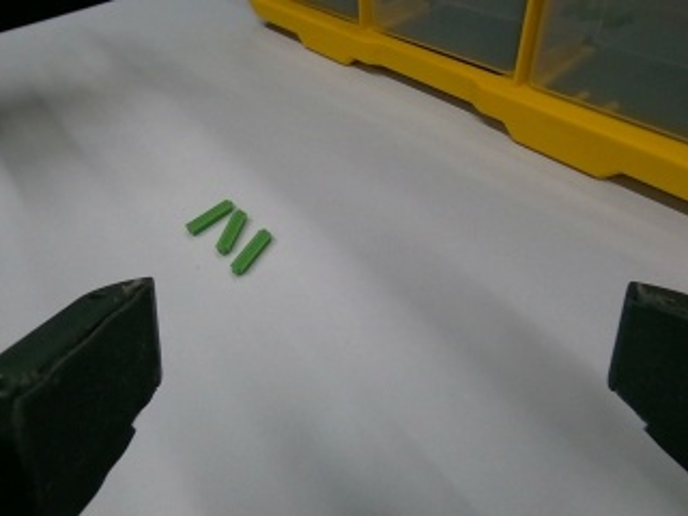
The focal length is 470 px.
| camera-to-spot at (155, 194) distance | 10.0 inches |
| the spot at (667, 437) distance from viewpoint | 3.1 inches |
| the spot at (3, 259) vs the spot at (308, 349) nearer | the spot at (308, 349) |
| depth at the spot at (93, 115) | 12.8 inches |
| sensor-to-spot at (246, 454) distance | 6.0 inches |
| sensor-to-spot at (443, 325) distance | 7.0 inches |
